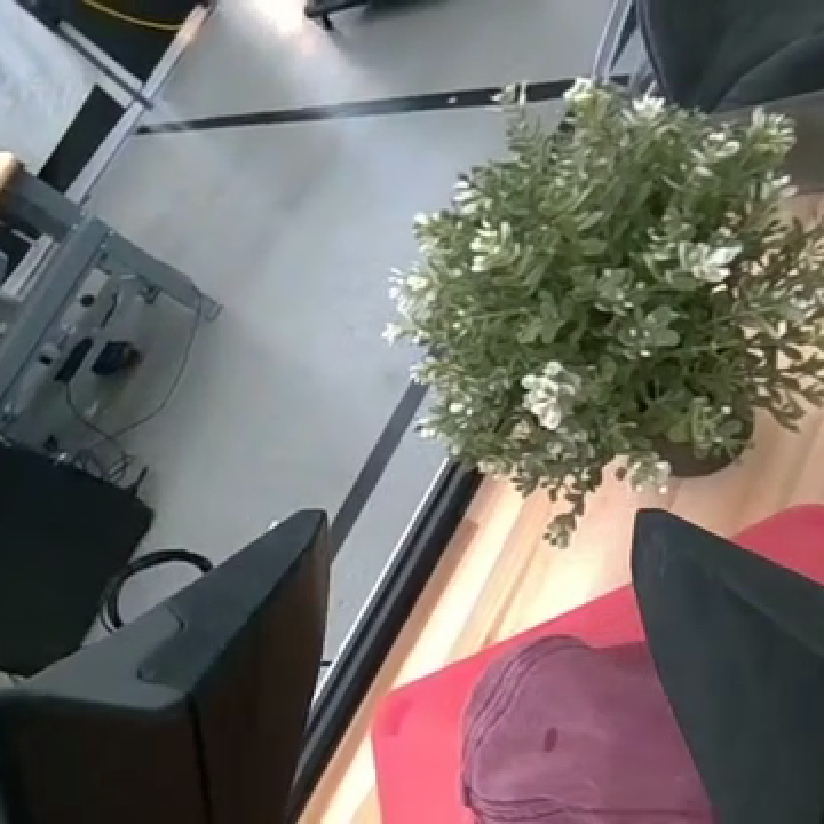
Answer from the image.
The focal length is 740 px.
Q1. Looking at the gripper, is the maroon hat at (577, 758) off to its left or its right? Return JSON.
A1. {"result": "right"}

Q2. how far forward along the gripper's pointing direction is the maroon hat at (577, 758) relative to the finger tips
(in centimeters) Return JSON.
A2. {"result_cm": 14.2}

